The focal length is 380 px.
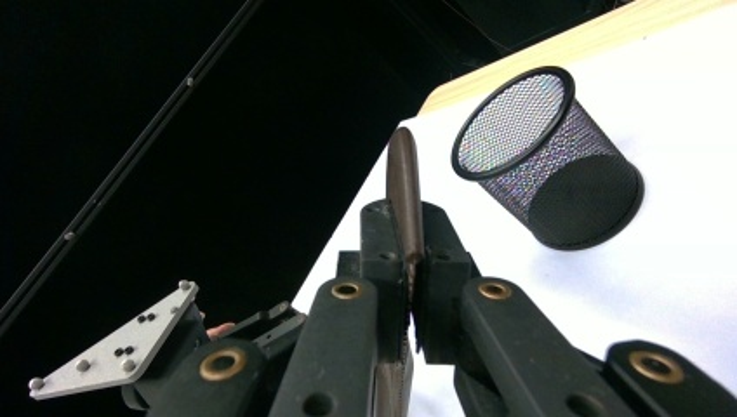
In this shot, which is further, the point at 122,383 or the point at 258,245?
the point at 258,245

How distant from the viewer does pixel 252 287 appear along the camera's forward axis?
4.224 feet

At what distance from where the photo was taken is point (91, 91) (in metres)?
1.021

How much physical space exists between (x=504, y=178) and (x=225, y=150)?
3.724ft

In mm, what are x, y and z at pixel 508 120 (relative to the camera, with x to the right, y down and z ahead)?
(105, -65, 281)

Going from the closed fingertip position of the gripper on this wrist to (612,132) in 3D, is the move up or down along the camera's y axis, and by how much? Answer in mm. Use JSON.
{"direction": "up", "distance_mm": 66}

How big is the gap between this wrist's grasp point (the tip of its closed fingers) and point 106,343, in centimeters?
18.3

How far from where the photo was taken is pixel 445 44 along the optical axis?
1472 millimetres

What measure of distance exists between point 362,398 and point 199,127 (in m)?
1.264

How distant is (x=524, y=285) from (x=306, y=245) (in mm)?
1149

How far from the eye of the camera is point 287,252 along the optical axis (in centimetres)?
134.2

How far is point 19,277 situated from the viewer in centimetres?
98.5

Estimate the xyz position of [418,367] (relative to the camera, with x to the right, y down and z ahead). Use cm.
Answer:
(4.2, 13.4, 31.7)

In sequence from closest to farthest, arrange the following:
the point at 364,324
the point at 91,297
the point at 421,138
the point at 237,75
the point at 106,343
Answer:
the point at 364,324, the point at 106,343, the point at 421,138, the point at 91,297, the point at 237,75

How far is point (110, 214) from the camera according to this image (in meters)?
1.069

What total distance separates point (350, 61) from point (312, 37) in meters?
0.170

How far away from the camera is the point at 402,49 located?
5.022 ft

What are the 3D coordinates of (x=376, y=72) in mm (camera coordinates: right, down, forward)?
(34, -544, 1512)

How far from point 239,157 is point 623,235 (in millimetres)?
1169

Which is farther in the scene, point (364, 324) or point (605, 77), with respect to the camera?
point (605, 77)

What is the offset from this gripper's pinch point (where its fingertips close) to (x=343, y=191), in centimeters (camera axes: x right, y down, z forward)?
(-10.2, -6.7, 133.9)

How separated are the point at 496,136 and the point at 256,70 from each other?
1.143 metres

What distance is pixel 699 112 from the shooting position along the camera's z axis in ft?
0.826

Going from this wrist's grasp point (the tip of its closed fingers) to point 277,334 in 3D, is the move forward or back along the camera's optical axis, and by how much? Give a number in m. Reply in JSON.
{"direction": "forward", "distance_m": 0.131}

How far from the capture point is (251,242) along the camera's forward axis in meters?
1.275

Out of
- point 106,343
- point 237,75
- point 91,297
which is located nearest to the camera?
point 106,343

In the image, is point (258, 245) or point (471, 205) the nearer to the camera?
point (471, 205)
